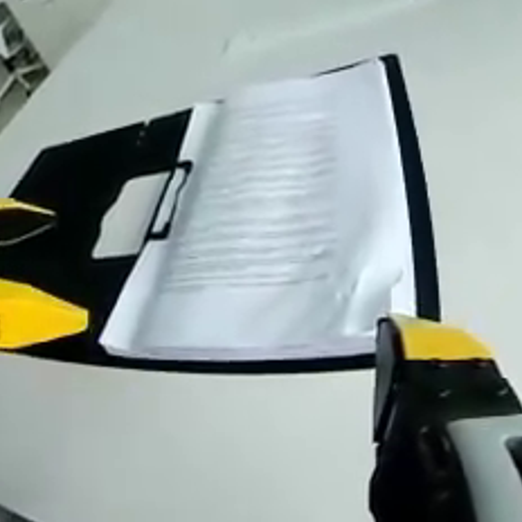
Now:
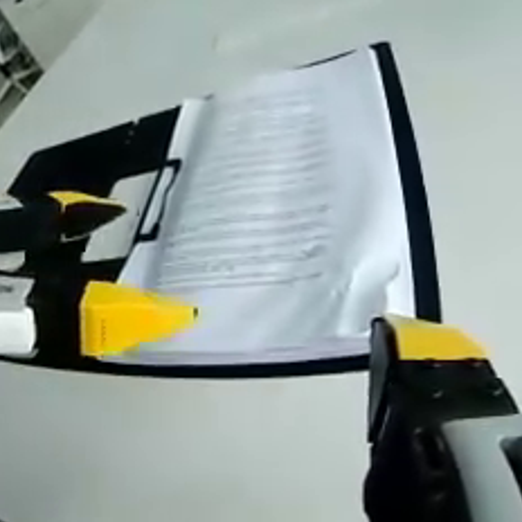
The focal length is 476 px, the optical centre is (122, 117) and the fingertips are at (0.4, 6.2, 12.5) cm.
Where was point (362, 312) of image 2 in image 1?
[368, 313]
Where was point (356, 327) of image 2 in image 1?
[362, 327]
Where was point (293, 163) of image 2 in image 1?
[302, 168]
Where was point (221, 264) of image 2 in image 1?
[231, 264]
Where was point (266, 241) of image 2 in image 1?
[275, 243]
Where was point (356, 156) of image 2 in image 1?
[363, 163]
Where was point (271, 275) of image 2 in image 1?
[279, 276]
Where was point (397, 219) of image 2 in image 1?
[401, 225]
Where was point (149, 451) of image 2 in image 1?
[157, 445]
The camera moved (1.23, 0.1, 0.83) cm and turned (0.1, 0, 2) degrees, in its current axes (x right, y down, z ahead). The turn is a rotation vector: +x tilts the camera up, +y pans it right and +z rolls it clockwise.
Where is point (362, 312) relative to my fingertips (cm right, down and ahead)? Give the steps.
In image 1: (368, 313)
Lens distortion: too large to triangulate
Depth ≈ 21.7 cm
Right of the camera ≈ 12.9 cm
Down from the camera ≈ 10.5 cm
From the fingertips = (right, down, depth) − fingertips = (12.9, 10.5, 21.7) − (0.4, 6.2, 12.5) = (12.5, 4.3, 9.2) cm
Between the fingers? no
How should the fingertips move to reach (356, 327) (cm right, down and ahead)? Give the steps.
In image 1: (362, 327)
Lens distortion: too large to triangulate
Depth ≈ 21.4 cm
Right of the camera ≈ 12.5 cm
Down from the camera ≈ 11.2 cm
From the fingertips = (right, down, depth) − fingertips = (12.5, 11.2, 21.4) − (0.4, 6.2, 12.5) = (12.1, 5.0, 8.9) cm
Between the fingers? no
